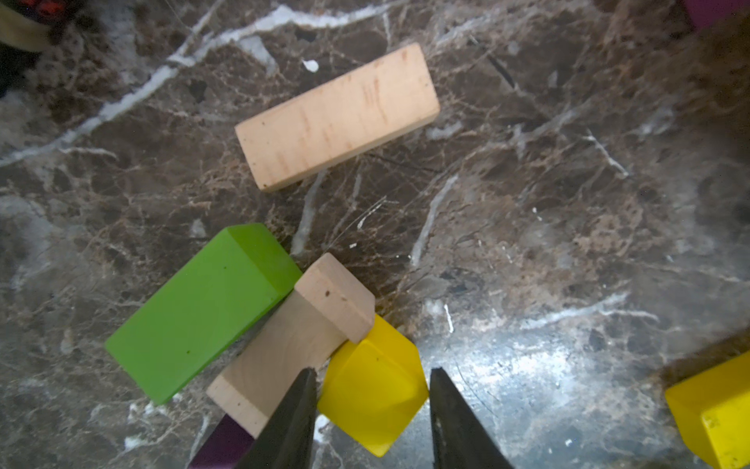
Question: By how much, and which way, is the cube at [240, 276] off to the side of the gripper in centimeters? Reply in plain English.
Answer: Close to 4.4 centimetres left.

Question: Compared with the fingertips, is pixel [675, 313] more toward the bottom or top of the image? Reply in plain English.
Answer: Pixel [675, 313] is nearer the top of the image than the fingertips.

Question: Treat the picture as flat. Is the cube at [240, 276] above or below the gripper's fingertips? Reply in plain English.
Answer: The cube at [240, 276] appears above the gripper's fingertips in the picture.

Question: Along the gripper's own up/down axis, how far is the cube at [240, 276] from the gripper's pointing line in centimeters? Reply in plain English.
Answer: Jog 3.6 centimetres up.

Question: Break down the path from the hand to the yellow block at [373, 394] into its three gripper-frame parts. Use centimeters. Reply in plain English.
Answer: Should be 0.0 centimetres right, 0.0 centimetres down and 0.5 centimetres back.

